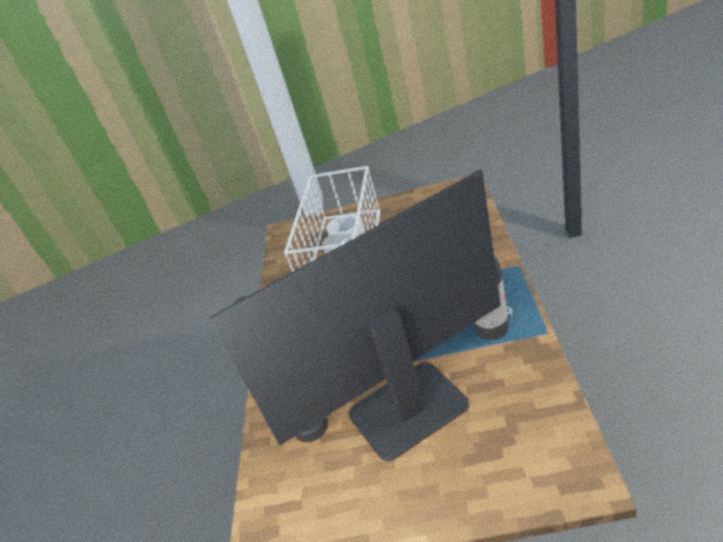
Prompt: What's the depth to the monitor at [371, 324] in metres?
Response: 1.1 m

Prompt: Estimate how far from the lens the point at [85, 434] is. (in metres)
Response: 2.5 m

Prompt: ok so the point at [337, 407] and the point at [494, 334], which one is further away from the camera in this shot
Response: The point at [494, 334]

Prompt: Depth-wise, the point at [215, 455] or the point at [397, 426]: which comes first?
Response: The point at [397, 426]

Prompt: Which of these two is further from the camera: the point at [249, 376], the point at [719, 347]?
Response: The point at [719, 347]

